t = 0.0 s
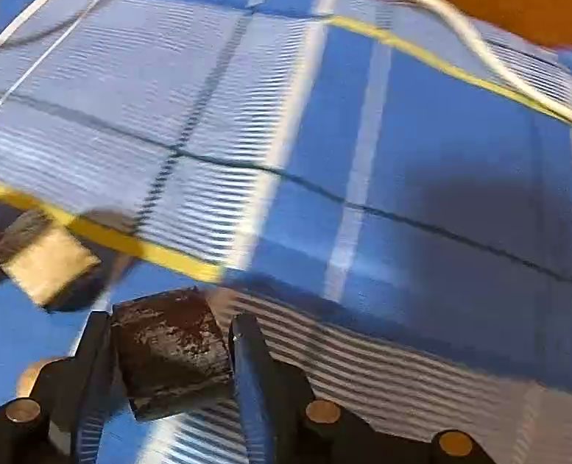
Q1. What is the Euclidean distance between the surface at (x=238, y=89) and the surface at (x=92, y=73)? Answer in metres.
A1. ~0.073m

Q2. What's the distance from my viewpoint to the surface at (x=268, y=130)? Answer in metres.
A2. ~0.191m

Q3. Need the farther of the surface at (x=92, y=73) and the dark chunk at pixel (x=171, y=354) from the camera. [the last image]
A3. The surface at (x=92, y=73)

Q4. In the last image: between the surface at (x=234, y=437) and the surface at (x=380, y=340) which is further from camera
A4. The surface at (x=380, y=340)

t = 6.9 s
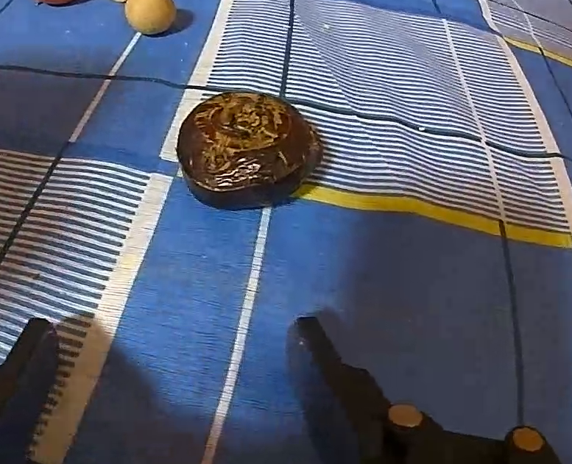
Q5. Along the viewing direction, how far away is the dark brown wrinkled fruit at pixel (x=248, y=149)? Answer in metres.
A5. ~0.136m

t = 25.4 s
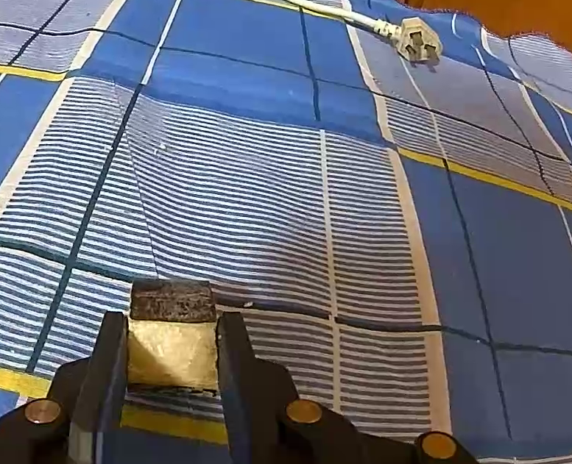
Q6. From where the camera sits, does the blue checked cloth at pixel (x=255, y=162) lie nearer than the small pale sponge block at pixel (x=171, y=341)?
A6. No

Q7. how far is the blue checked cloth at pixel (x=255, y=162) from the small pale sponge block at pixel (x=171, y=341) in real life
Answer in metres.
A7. ~0.105m

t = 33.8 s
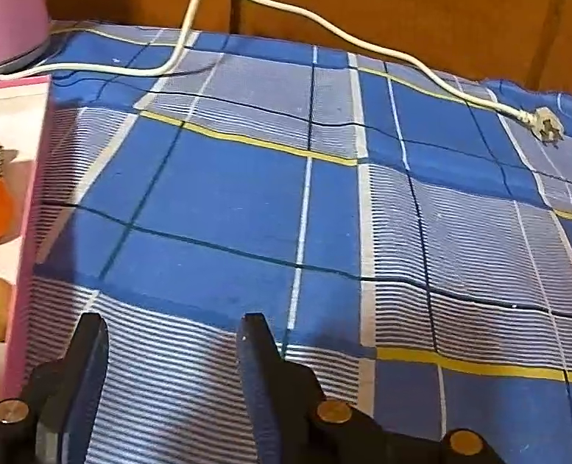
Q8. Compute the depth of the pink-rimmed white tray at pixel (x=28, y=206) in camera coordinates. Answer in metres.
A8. ~0.192m

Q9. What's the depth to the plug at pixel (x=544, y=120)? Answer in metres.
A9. ~0.409m

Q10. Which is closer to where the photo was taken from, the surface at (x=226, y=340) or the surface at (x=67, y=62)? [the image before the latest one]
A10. The surface at (x=226, y=340)

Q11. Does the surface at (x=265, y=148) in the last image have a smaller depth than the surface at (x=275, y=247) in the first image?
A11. No

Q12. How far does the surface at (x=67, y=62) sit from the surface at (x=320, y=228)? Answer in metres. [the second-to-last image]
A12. ~0.158m

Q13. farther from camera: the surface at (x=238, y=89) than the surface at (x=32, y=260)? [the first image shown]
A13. Yes

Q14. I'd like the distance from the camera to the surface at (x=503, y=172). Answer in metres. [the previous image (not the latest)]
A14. ~0.259m

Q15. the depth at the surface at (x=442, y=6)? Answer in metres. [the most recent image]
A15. ~0.455m

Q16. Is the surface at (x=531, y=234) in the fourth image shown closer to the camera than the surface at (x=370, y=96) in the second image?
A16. No

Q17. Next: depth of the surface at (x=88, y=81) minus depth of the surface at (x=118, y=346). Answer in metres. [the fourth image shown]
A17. ~0.158m

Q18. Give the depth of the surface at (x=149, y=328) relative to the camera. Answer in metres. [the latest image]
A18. ~0.197m

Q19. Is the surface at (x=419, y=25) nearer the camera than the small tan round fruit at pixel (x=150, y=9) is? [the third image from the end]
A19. No

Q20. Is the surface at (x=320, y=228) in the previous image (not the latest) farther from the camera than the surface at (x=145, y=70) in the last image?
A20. No

